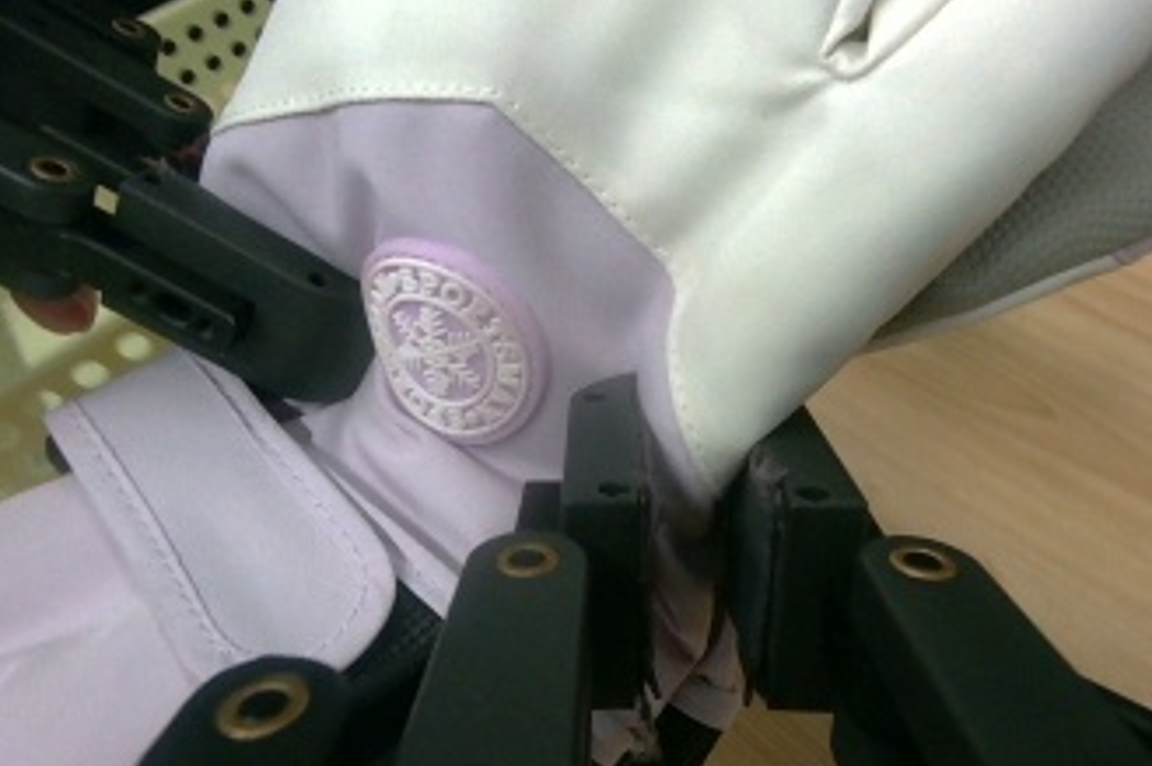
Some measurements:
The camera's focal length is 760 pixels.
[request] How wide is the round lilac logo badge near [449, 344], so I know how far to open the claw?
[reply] Close to 2.6 cm.
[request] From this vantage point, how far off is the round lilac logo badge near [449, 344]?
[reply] Its depth is about 9.5 cm.
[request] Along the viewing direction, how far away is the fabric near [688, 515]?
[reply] It's 9.5 cm away.
